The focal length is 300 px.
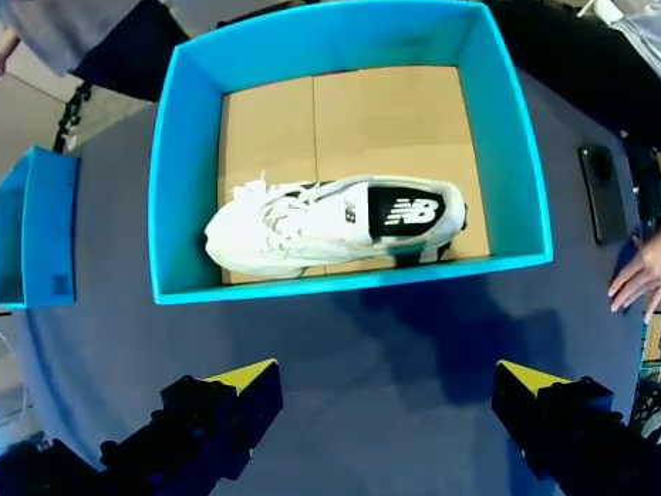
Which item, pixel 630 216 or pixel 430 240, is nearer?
pixel 430 240

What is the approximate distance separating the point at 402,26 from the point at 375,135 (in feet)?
0.50

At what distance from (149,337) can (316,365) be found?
286 millimetres

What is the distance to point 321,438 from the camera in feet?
1.20

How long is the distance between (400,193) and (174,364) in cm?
41.7

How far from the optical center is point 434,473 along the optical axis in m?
0.34

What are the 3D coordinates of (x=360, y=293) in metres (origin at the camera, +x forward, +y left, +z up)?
(0.365, -0.036, -0.056)

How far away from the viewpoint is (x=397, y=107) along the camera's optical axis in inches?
14.43

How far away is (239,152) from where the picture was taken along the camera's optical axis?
39.5 cm

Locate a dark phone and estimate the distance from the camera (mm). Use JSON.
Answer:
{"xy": [606, 192], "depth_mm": 309}

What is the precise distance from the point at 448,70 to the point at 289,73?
0.23 meters

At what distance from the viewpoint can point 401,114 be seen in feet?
1.20

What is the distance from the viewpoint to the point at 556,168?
33.2cm

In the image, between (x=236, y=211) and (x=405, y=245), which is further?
(x=236, y=211)

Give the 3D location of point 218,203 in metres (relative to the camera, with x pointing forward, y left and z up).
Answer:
(0.397, 0.159, 0.061)

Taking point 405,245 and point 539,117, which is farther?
point 539,117

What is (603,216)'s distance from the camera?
1.015 ft

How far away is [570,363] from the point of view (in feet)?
1.03
